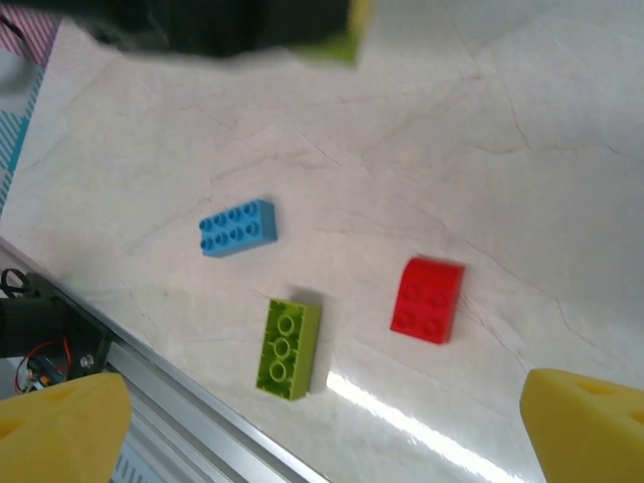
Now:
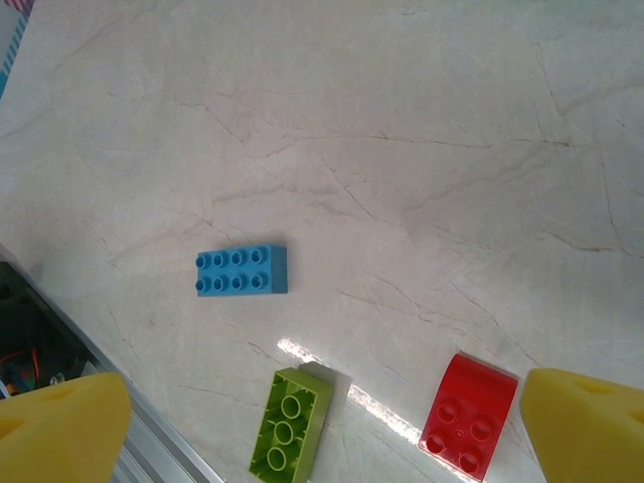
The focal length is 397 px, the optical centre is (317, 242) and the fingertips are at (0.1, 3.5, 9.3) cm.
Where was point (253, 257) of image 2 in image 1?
[245, 210]
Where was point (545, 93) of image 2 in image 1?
[458, 43]
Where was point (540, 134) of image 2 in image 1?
[458, 74]
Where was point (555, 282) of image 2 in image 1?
[484, 183]
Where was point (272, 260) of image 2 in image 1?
[261, 211]
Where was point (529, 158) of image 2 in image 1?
[453, 93]
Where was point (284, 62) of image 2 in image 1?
[259, 60]
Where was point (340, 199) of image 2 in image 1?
[313, 156]
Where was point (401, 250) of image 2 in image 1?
[364, 185]
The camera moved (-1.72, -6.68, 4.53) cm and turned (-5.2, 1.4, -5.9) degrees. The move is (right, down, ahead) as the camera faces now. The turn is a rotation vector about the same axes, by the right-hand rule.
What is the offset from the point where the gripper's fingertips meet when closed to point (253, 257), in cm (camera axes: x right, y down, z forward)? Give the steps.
Same point in image 1: (245, 210)
Lens distortion: small
Without the rotation = (245, 210) rotated by (5.2, -1.4, 5.9) degrees = (240, 165)
Disparity in y = 165 − 257 = -92 px
Pixels from centre = 165 − 242 = -77 px
Depth = (focal length × move down − pixels from centre × move ahead) ÷ disparity = (397 × (-6.68) − (-77) × 4.53) ÷ (-92) = (-2651.96 − (-348.81)) ÷ (-92) = -2303.15 ÷ (-92) = 25.0 cm
Right of the camera = (x − centre x) × depth ÷ focal length = (253 − 317) × 25.0 ÷ 397 = -4.0 cm
Down from the camera = (y − centre y) × depth ÷ focal length = (257 − 242) × 25.0 ÷ 397 = 0.9 cm
Offset = (right, down, depth) − fingertips = (-4.0, 0.9, 25.0) − (0.1, 3.5, 9.3) = (-4.1, -2.6, 15.7) cm
If I closed now, would that point be between the fingertips? no
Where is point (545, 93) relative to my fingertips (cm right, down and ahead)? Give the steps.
Same point in image 1: (458, 43)
Lens distortion: small
Without the rotation = (458, 43) rotated by (5.2, -1.4, 5.9) degrees = (476, 14)
Disparity in y = 14 − 93 = -79 px
Pixels from centre = 14 − 242 = -228 px
Depth = (focal length × move down − pixels from centre × move ahead) ÷ disparity = (397 × (-6.68) − (-228) × 4.53) ÷ (-79) = (-2651.96 − (-1032.84)) ÷ (-79) = -1619.12 ÷ (-79) = 20.5 cm
Right of the camera ≈ 12.0 cm
Down from the camera ≈ -7.8 cm
Offset = (right, down, depth) − fingertips = (12.0, -7.8, 20.5) − (0.1, 3.5, 9.3) = (11.9, -11.3, 11.2) cm
If I closed now, would that point be between the fingertips? no
